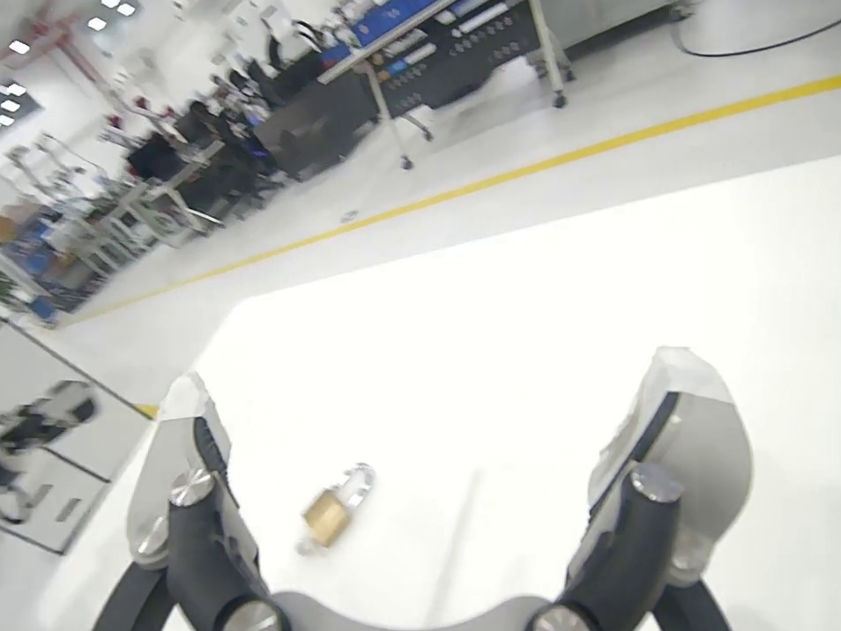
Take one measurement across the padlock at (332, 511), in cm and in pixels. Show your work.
Real size ≈ 9.8 cm
Opposite edges: (298, 550), (371, 468)
Size in the image = √((371 - 298)² + (550 - 468)²) = 110 px
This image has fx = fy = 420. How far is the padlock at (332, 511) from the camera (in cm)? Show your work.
Distance from the camera = focal length · real size / size in the image = 420 · 9.8 / 110 = 37.4 cm
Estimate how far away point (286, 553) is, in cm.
38.2
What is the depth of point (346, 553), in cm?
35.0
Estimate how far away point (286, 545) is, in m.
0.387
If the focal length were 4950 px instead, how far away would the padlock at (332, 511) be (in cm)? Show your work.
Distance from the camera = focal length · real size / size in the image = 4950 · 9.8 / 110 = 441.0 cm
